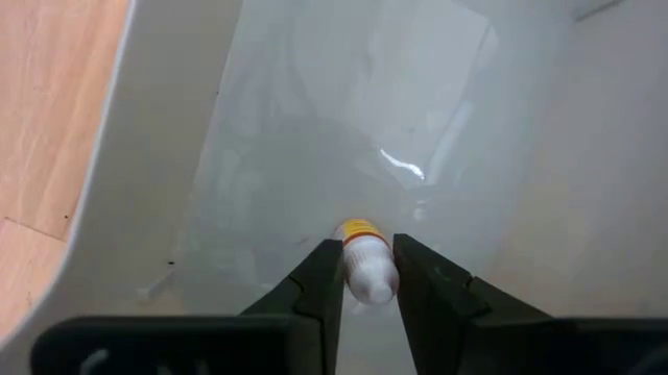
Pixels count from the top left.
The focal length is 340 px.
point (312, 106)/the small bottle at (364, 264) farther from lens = point (312, 106)
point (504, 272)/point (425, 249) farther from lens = point (504, 272)
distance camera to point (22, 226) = 4.8 in
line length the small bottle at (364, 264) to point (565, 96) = 4.3 in
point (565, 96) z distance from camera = 5.3 in
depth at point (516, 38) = 5.1 in
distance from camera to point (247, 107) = 4.9 in
